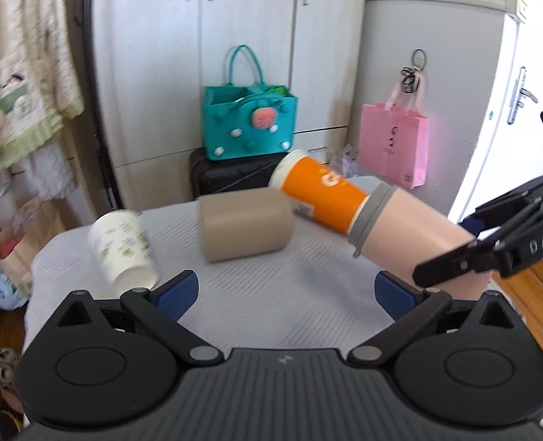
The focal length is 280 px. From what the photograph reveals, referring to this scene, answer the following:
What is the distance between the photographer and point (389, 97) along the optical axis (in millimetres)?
975

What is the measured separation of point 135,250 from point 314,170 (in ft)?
0.81

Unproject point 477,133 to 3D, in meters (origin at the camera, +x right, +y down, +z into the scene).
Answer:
(0.628, -0.260, 0.646)

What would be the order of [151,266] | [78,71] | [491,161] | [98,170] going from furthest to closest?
1. [98,170]
2. [491,161]
3. [78,71]
4. [151,266]

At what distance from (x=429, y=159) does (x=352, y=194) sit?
0.70 metres

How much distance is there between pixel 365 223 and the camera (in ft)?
0.67

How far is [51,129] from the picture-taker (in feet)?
1.58

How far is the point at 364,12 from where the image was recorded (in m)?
0.92

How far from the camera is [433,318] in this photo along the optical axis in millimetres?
73

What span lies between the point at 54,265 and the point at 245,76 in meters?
0.84

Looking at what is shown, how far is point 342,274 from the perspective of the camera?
0.32 metres

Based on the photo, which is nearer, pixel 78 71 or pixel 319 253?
pixel 319 253

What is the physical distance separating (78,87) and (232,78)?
20.63 inches

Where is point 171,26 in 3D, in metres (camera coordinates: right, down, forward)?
(-0.322, -0.601, 0.672)

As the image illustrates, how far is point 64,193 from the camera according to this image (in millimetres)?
802

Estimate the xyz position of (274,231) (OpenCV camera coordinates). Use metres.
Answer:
(0.004, 0.012, 0.312)

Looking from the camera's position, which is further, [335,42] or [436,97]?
[335,42]

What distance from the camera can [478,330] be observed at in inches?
2.26

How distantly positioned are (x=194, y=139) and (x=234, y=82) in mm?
251

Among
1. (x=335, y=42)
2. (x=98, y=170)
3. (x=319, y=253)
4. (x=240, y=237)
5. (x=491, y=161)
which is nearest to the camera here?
(x=240, y=237)

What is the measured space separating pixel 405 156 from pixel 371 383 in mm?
979

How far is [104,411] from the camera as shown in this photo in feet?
0.12

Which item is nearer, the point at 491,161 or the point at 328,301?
the point at 328,301
